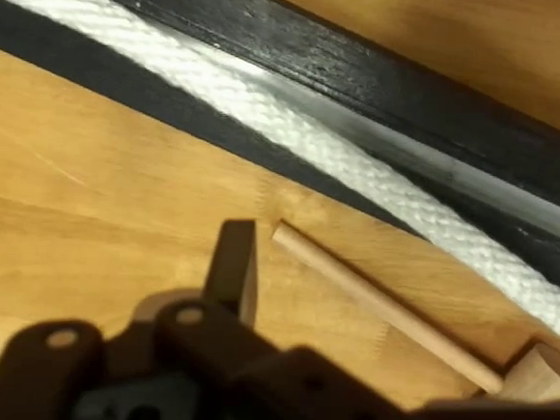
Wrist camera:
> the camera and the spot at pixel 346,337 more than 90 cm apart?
no
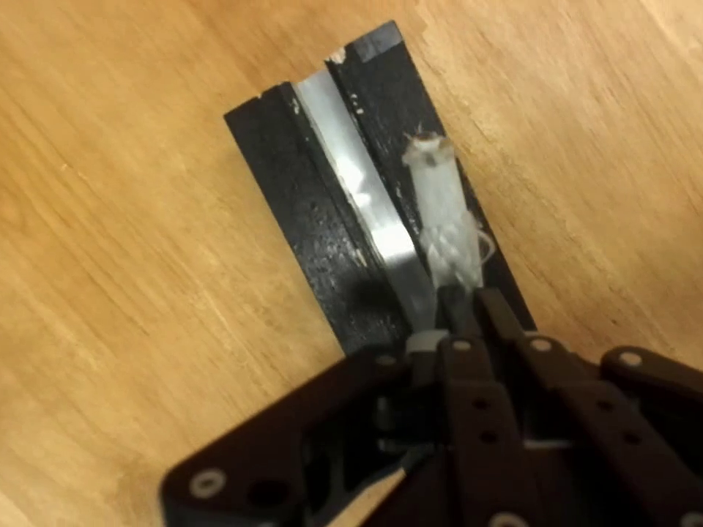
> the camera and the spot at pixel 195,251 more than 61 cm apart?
no
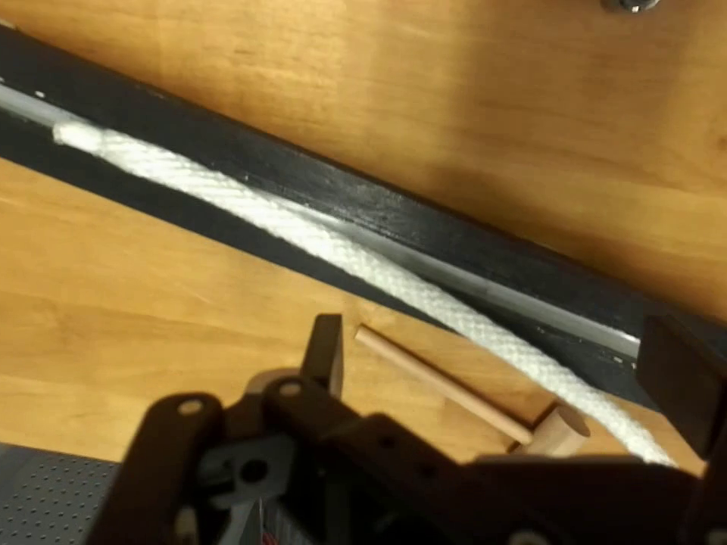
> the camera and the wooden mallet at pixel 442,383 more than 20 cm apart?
yes
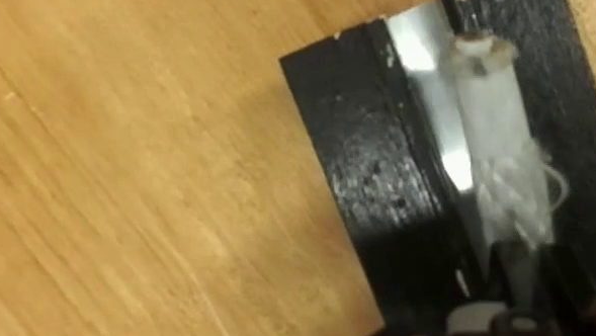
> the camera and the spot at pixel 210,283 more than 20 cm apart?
yes
